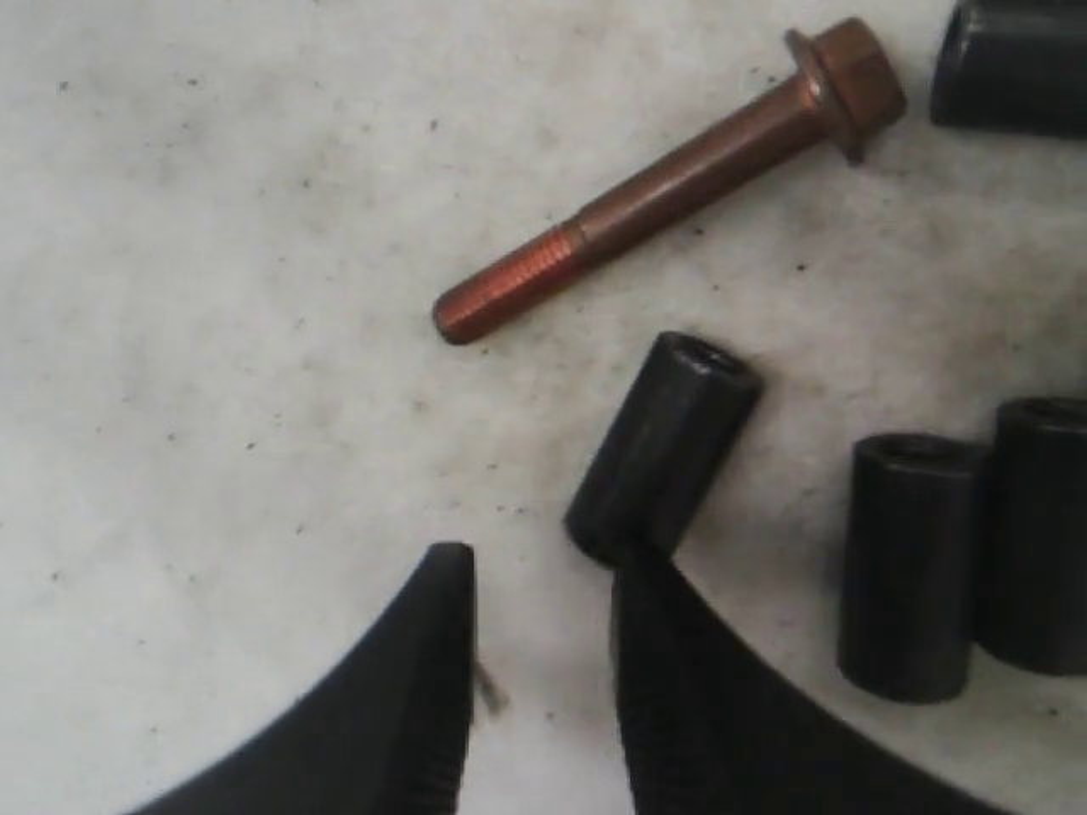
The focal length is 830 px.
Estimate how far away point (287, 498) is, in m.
0.155
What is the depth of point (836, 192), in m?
0.121
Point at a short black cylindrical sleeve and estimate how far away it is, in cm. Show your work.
Location: (664, 447)
Edges: (605, 564), (720, 346)
Span in pixels = sqrt((720 - 605)^2 + (564 - 346)^2) = 246 px
Physical span ≈ 3.7 cm
Depth = focal length * physical span / span in pixels = 830 * 3.7 / 246 = 12.5 cm
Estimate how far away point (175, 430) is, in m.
0.159
